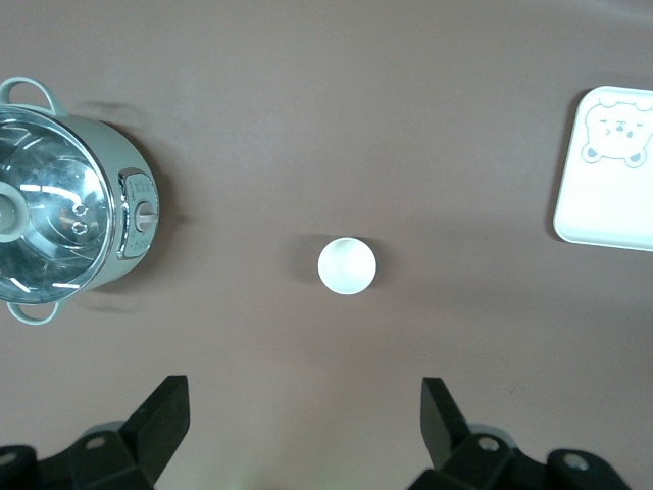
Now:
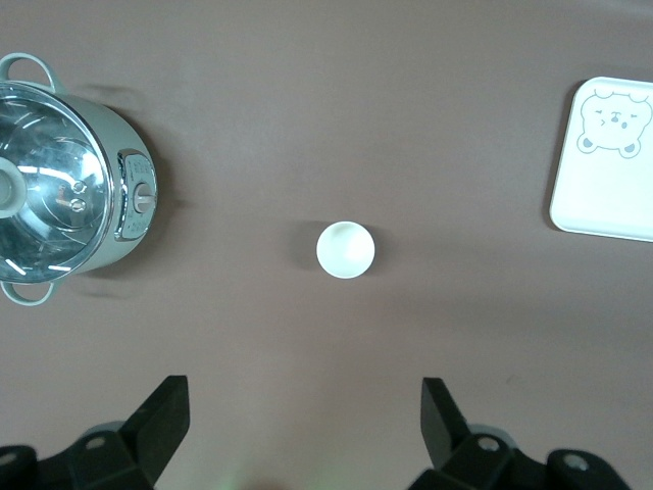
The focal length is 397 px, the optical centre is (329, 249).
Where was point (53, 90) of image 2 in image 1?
[53, 112]
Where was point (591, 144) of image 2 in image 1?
[595, 154]
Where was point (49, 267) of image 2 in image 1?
[54, 286]
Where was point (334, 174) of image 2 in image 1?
[335, 187]
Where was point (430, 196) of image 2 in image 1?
[432, 208]
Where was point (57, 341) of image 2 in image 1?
[64, 354]
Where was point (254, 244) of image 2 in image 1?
[256, 258]
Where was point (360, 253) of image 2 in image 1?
[362, 269]
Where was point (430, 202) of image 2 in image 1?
[432, 214]
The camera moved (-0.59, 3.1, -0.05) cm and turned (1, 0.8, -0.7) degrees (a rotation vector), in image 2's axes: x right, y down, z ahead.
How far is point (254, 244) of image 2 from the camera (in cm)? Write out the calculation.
Match in image 1: (256, 258)
Lens distortion: small
With the camera's turn undone = (256, 258) rotated by (-1, -0.8, 0.7) degrees = (250, 264)
Parallax in y = 264 − 244 = 20 px
Pixels from centre = 264 − 249 = 15 px
Depth = (focal length × move down − pixels from centre × move ahead) / parallax = (397 × 3.1 − 15 × (-0.05)) / 20 = (1230.7 − (-0.75)) / 20 = 1231.45 / 20 = 61.6 cm
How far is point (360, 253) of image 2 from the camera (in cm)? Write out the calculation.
Match in image 1: (362, 269)
Lens distortion: small
With the camera's turn undone = (362, 269) rotated by (-1, -0.8, 0.7) degrees = (356, 276)
Parallax in y = 276 − 253 = 23 px
Pixels from centre = 276 − 249 = 27 px
Depth = (focal length × move down − pixels from centre × move ahead) / parallax = (397 × 3.1 − 27 × (-0.05)) / 23 = (1230.7 − (-1.35)) / 23 = 1232.05 / 23 = 53.6 cm
